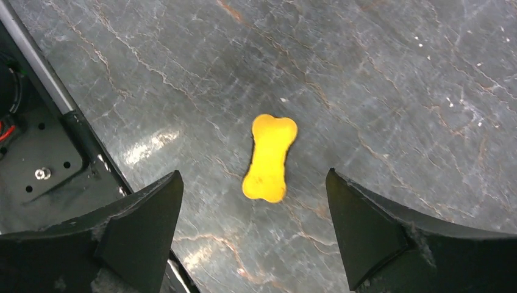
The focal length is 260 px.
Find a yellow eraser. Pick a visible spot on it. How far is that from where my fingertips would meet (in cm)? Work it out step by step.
Where the fingertips would meet: pixel (254, 177), depth ≈ 15.0 cm
Yellow eraser: pixel (275, 130), depth ≈ 22.1 cm
Ahead = object depth - fingertip depth = 22.1 - 15.0 = 7.1 cm
Right of the fingertips ≈ 1.7 cm
Down from the fingertips ≈ -3.1 cm
Total distance = sqrt(ahead^2 + right^2 + down^2) = sqrt(7.1^2 + 1.7^2 + (-3.1)^2) = 7.9 cm
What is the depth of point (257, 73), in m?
0.24
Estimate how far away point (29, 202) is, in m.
0.24
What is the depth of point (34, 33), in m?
0.24
